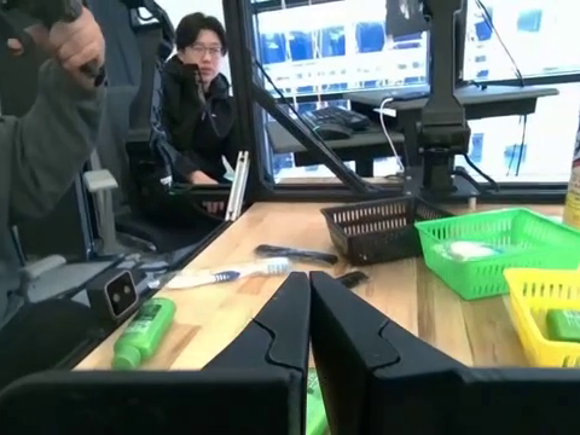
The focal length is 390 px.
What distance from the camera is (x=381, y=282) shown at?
48.1 centimetres

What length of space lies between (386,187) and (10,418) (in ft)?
2.56

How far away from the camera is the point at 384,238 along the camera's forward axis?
514mm

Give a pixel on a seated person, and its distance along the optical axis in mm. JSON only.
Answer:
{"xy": [197, 83], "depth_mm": 1604}

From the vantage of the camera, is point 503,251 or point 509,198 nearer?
point 503,251

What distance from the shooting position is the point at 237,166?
31.00 inches

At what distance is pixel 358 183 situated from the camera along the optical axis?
2.530 ft

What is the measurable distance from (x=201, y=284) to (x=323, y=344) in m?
0.44

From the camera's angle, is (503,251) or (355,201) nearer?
(503,251)

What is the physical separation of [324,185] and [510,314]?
1.539 ft

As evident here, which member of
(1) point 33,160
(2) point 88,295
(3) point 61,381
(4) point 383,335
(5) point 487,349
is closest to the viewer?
(3) point 61,381

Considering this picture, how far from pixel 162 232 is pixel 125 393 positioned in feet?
5.03

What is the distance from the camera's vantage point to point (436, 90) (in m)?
0.68

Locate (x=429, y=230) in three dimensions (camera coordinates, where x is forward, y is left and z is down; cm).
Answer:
(50.4, -17.6, 1.6)

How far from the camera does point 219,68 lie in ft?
5.39

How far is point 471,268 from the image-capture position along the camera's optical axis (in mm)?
405

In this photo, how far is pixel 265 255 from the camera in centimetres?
57.6

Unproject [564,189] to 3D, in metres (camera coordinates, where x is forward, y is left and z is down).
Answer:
(0.701, -0.481, -0.050)
